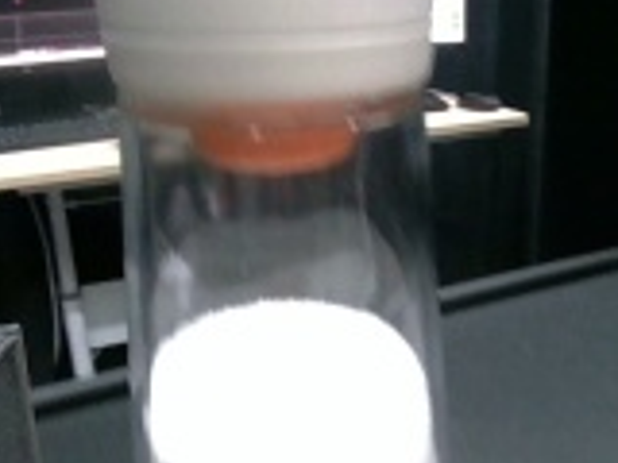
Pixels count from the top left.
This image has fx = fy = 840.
Q1. distance camera the spot at pixel [187, 318]
Use inches. No need to be exact.
A1. 6 inches.

Q2. Find the distance between the spot at pixel [596, 198] and the camera. Use inches. No need to be exact.
A2. 62 inches.

Q3. what depth is the spot at pixel [457, 341] at
Use inches. No need to be exact.
A3. 10 inches.

Q4. camera-to-spot at pixel [585, 306] minus camera-to-spot at pixel [268, 268], in inches? No need to be exact.
A4. 5 inches.

Q5. Estimate how far the spot at pixel [457, 341] lies from the spot at pixel [187, 318] in the physical scene. Use inches. No need to be exact.
A5. 5 inches.

Q6. Straight-line distance, the spot at pixel [585, 306] to the spot at pixel [268, 268], in inches? No need to be exact.
A6. 7 inches.

Q7. how far away is the spot at pixel [48, 32] from the camera in this shot
Use inches. No need to be exact.
A7. 80 inches.

